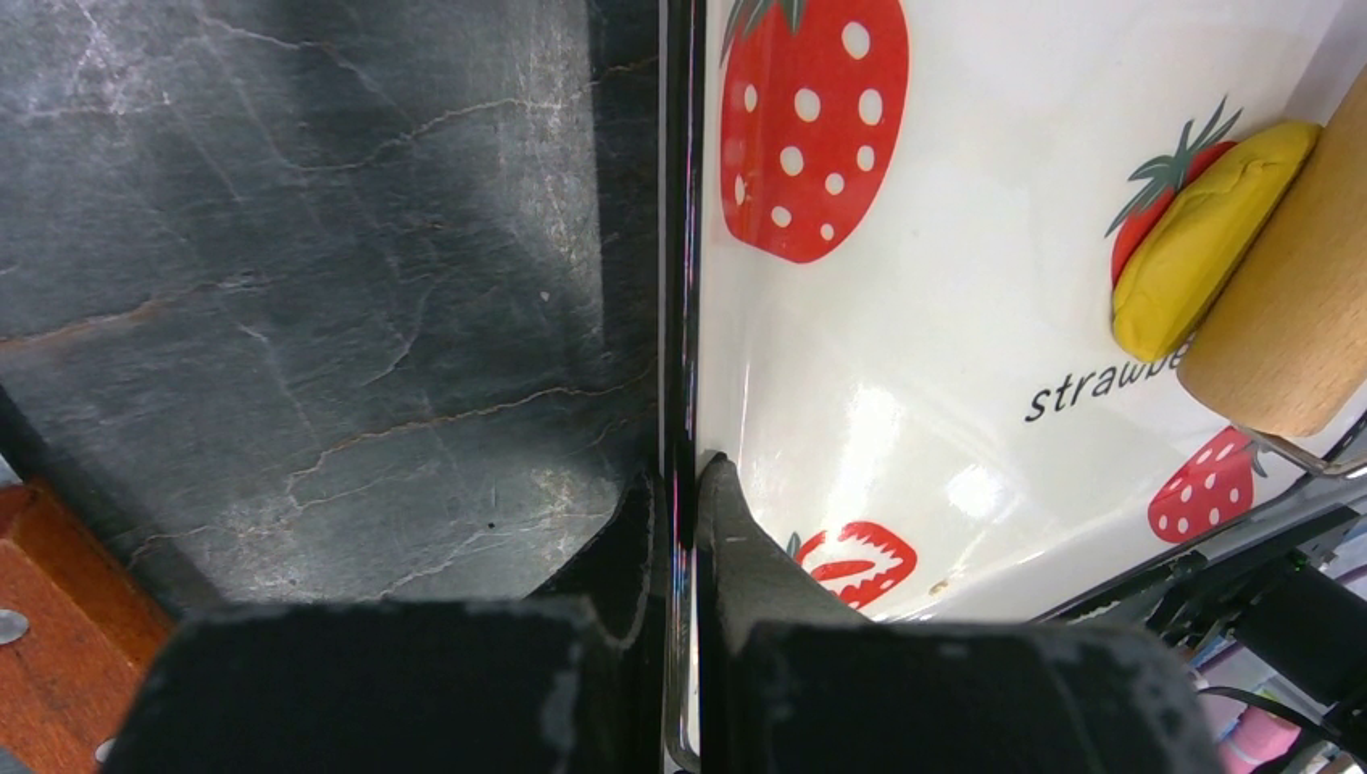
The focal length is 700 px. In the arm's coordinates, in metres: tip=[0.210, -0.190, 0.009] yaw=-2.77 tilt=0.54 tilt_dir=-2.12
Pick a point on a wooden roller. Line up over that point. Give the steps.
Wooden roller: pixel (1274, 362)
Spot straight below the gripper: (677, 465)
Gap right in the picture ≈ 0.159 m
Gap up in the picture ≈ 0.003 m
Picture right, in the arm's axes = (cos(yaw), sin(yaw)) = (cos(-2.77), sin(-2.77)) = (-0.932, -0.363)
Picture up, in the arm's axes = (-sin(yaw), cos(yaw)) = (0.363, -0.932)
Move = gap right × picture right + gap up × picture up = 0.159 × (-0.932, -0.363) + 0.003 × (0.363, -0.932) = (-0.147, -0.061) m
Target = tip + move = (0.210, -0.190) + (-0.147, -0.061) = (0.063, -0.251) m
Distance to move = √((-0.147)² + (-0.061)²) = 0.159 m
Lined up already (within 0.02 m)? 0.159 ≥ 0.02, so no
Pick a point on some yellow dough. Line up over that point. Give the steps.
Yellow dough: pixel (1188, 253)
Spot straight below the gripper: (677, 465)
Gap right in the picture ≈ 0.142 m
Gap up in the picture ≈ 0.029 m
Picture right, in the arm's axes = (cos(yaw), sin(yaw)) = (cos(-2.77), sin(-2.77)) = (-0.932, -0.363)
Picture up, in the arm's axes = (-sin(yaw), cos(yaw)) = (0.363, -0.932)
Move = gap right × picture right + gap up × picture up = 0.142 × (-0.932, -0.363) + 0.029 × (0.363, -0.932) = (-0.122, -0.079) m
Target = tip + move = (0.210, -0.190) + (-0.122, -0.079) = (0.088, -0.269) m
Distance to move = √((-0.122)² + (-0.079)²) = 0.145 m
Lined up already (within 0.02 m)? 0.145 ≥ 0.02, so no
